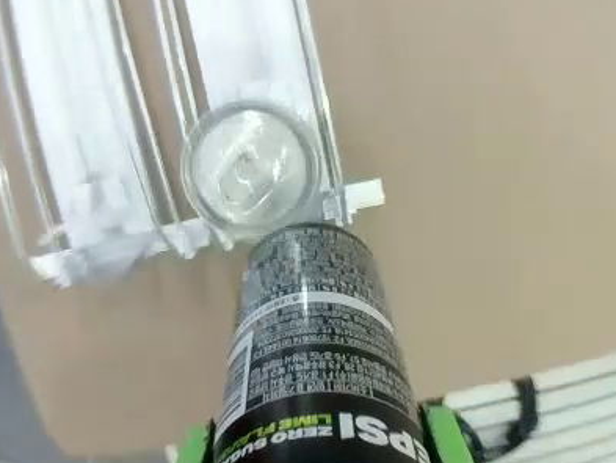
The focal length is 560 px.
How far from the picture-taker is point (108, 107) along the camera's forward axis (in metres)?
0.351

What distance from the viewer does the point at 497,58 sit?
36.1 cm

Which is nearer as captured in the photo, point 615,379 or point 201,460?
point 201,460

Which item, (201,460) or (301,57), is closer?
(201,460)

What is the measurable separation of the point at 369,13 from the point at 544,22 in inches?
4.89

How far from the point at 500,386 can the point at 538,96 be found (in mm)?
334

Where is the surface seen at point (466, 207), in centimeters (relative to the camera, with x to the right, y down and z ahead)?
(11.0, -1.8, 38.5)

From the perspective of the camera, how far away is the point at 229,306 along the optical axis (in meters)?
0.395

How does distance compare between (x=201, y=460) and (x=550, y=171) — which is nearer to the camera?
(x=201, y=460)

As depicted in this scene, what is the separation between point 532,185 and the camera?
0.383m

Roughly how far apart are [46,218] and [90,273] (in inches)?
2.02

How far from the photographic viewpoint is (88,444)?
41.6 cm

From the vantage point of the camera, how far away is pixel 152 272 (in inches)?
15.21

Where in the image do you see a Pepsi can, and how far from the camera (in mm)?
(315,368), 129 mm

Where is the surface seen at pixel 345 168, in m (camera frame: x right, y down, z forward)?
(0.025, -0.042, 0.375)

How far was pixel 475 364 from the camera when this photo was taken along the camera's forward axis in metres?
0.413

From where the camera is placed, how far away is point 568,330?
41.1cm

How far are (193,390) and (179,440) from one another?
1.88 inches
